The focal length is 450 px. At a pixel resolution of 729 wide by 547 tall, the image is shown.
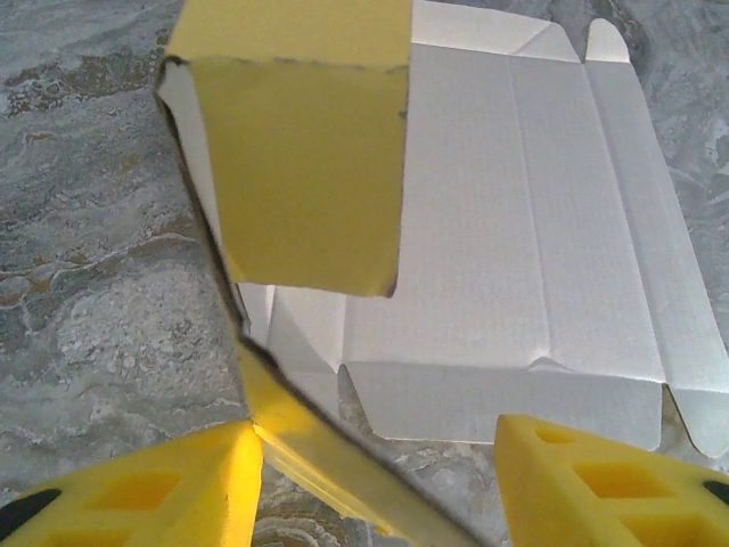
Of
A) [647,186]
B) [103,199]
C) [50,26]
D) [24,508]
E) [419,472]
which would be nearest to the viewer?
[24,508]

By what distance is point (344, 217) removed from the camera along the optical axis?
53 millimetres

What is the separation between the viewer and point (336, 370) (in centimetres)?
17.1

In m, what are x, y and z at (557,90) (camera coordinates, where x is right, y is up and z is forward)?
(0.114, 0.111, 0.269)

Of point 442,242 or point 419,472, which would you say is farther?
point 442,242

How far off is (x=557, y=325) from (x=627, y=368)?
0.117ft

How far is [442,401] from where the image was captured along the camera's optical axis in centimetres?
17.4

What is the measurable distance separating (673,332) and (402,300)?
13.3 cm

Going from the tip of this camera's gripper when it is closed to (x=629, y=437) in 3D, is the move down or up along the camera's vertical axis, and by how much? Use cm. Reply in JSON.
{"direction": "down", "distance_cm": 3.2}

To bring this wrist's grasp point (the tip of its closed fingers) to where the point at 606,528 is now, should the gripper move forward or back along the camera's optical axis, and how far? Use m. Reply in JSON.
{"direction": "back", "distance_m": 0.040}

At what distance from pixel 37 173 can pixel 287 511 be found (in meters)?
0.17

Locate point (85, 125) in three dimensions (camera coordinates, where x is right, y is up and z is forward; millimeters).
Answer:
(-125, 65, 195)

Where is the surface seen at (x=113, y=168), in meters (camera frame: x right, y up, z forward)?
(-0.109, 0.045, 0.189)

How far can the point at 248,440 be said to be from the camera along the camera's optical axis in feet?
0.28

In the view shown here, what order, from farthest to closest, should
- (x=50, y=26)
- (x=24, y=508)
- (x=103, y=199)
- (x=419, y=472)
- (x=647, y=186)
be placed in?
1. (x=647, y=186)
2. (x=50, y=26)
3. (x=103, y=199)
4. (x=419, y=472)
5. (x=24, y=508)

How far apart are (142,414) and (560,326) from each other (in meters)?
0.17

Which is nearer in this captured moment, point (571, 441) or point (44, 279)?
point (571, 441)

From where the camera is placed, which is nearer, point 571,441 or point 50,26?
point 571,441

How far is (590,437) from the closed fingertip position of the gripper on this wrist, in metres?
0.04

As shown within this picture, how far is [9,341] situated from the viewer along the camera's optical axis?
0.15 meters

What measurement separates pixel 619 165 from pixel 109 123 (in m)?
0.26

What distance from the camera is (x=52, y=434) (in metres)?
0.14

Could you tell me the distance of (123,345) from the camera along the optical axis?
0.522 ft

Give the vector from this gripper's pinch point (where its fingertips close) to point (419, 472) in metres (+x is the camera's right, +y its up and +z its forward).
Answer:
(0.017, -0.037, 0.068)

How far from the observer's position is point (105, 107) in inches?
7.90

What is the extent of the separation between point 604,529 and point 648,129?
11.29 inches

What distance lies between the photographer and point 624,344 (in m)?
0.20
